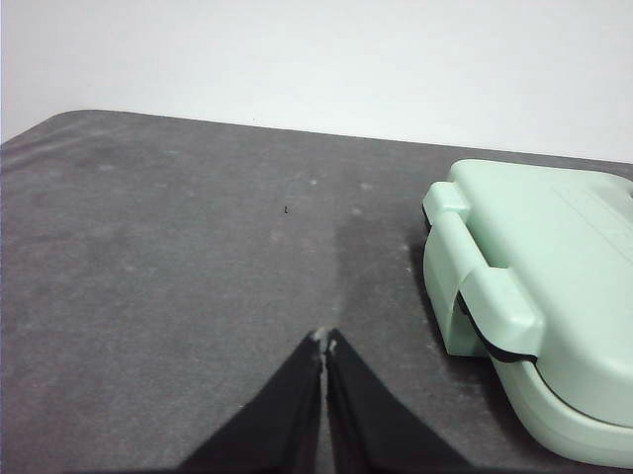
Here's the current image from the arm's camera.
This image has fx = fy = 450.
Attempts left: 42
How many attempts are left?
There are 42 attempts left.
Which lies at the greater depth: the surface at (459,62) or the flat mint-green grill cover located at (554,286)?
the surface at (459,62)
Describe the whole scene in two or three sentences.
A dark grey, speckled surface fills most of the view, with a plain white area beyond its far edge. A closed mint-green appliance with rounded edges sits at the right, partly cut off by the frame. A blurry dark shape, probably part of the gripper, shows at the bottom.
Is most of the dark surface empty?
Yes, most of the dark surface is empty.
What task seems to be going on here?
The task isn't clear from this photo, but it may involve the closed mint-green appliance, since nothing is being held.
